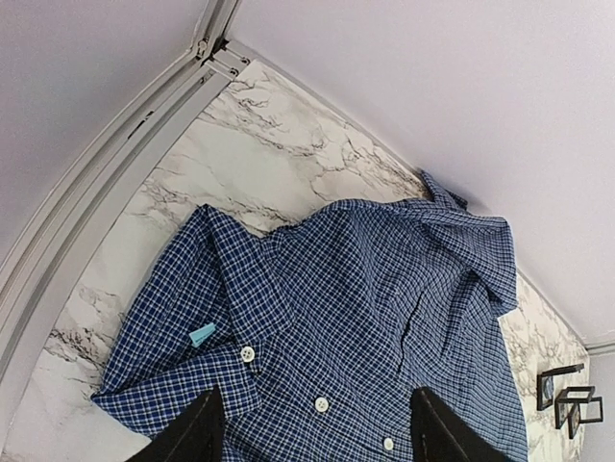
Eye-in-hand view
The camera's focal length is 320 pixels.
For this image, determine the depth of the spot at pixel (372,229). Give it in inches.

Close to 13.3 in.

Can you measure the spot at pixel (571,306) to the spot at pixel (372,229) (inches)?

Roughly 24.3 in.

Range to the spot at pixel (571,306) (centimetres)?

Approximately 58.3 cm.

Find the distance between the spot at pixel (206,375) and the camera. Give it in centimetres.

20.4 cm or so.

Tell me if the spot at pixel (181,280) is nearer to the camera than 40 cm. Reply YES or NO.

YES

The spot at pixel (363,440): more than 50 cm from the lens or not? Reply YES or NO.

NO

